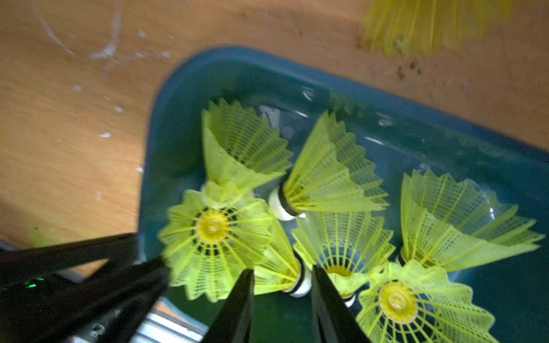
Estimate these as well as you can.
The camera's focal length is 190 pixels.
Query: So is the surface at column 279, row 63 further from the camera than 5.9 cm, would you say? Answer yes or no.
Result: Yes.
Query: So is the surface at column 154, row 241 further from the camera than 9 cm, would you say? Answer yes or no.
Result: Yes.
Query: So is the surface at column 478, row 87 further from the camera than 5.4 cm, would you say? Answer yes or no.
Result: Yes.
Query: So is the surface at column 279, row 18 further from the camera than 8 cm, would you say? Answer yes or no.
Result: Yes.
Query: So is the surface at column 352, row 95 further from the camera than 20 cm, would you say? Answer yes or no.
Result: No.
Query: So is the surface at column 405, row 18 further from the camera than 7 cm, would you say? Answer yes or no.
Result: Yes.
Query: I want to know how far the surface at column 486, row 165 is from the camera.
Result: 10.9 cm.
